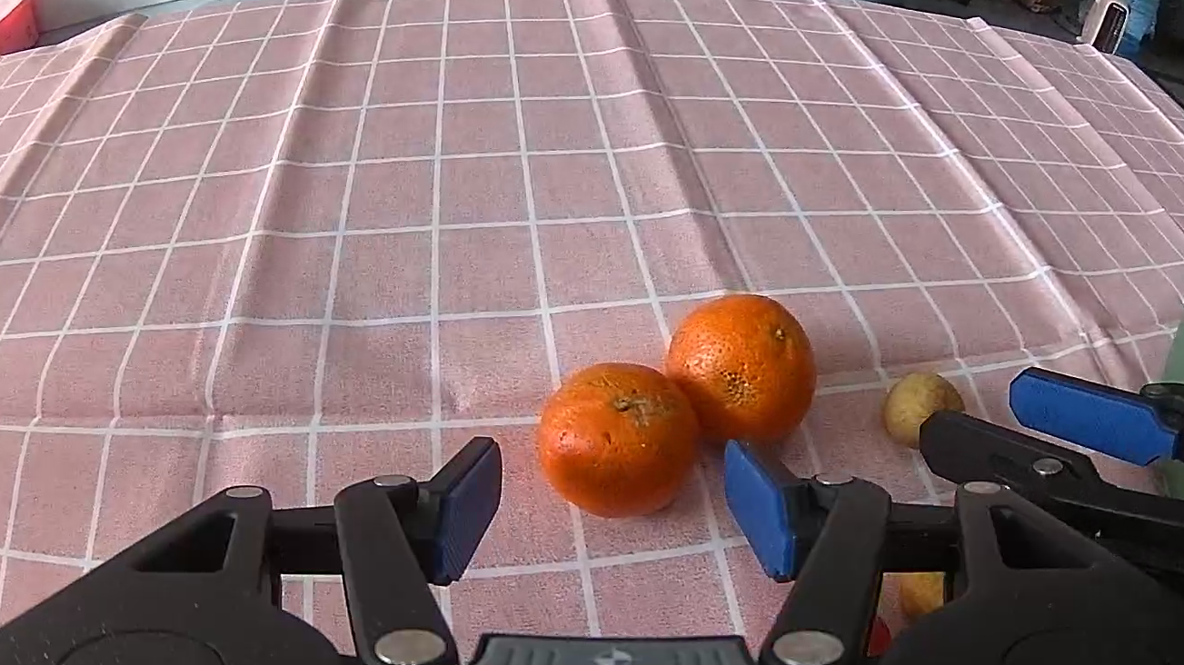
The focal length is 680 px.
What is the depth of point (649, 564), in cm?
17.8
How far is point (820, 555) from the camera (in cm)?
7.9
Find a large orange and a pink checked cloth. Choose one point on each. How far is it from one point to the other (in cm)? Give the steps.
Large orange: at (615, 435), depth ~ 16.9 cm
Pink checked cloth: at (297, 246), depth ~ 24.5 cm
Difference across the image ~ 13.5 cm
Depth difference = 24.5 - 16.9 = 7.6 cm
Straight-line distance = sqrt(difference across the image**2 + depth difference**2) = sqrt(13.5**2 + 7.6**2) = 15.5 cm
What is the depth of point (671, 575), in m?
0.18
